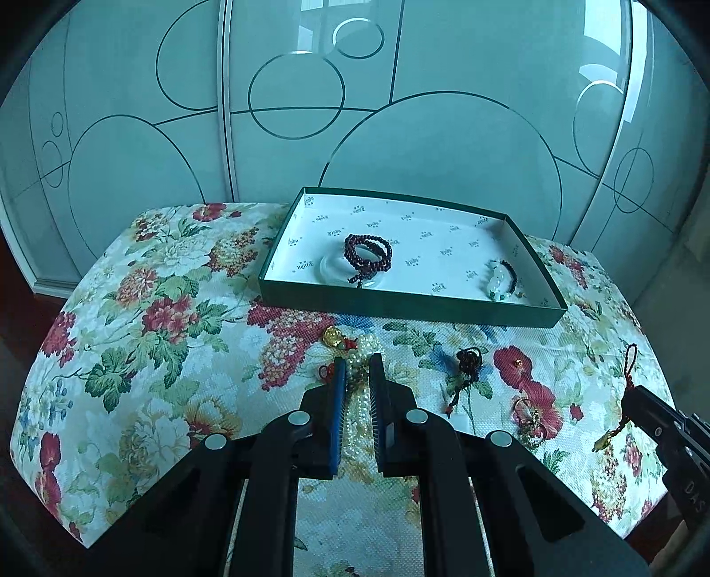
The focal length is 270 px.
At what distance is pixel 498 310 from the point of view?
24.4cm

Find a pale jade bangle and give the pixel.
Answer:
(331, 266)

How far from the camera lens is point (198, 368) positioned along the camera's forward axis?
0.199 m

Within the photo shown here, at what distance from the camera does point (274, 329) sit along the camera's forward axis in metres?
0.237

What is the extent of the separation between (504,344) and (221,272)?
31.9 cm

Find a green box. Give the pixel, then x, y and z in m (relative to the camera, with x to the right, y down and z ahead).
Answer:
(400, 306), at (0.038, 0.009, 0.246)

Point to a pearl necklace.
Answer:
(362, 400)

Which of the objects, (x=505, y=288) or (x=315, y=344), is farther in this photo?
(x=505, y=288)

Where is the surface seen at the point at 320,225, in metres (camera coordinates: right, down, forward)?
(-0.052, -0.099, 0.364)

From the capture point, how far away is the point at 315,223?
366mm

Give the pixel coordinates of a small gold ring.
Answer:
(533,423)

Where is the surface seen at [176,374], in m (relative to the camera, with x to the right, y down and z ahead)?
(-0.157, 0.067, 0.191)

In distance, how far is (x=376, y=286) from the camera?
0.287 m

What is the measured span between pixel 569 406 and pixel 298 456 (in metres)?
0.272

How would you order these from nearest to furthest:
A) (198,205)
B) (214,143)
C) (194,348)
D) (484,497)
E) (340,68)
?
(484,497) < (194,348) < (340,68) < (214,143) < (198,205)

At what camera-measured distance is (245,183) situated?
42.3 cm

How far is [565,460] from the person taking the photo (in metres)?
0.157

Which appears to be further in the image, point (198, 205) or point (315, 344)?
point (198, 205)

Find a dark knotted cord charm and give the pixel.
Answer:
(466, 369)

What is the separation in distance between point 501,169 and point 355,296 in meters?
0.367

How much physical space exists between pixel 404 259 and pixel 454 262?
0.067 m

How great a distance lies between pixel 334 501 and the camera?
14.2cm

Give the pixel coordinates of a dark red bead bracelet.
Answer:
(368, 255)
